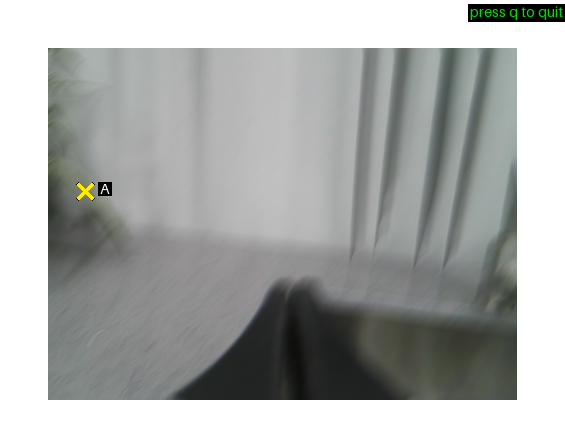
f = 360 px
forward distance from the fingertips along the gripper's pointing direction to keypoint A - 35.1 centimeters
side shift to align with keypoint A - Left: 23.9 centimeters
